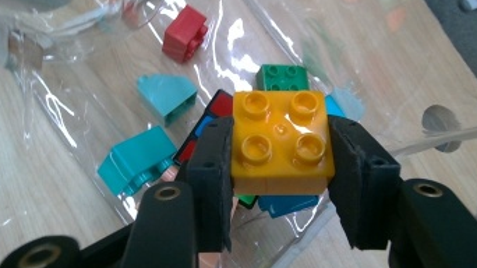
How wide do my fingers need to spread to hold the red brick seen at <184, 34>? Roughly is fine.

3 cm

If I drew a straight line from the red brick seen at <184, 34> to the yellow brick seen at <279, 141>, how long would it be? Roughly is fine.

17 cm

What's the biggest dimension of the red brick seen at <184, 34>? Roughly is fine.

4 cm

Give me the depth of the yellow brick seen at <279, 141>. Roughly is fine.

8 cm

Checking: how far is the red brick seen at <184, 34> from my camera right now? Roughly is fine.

23 cm

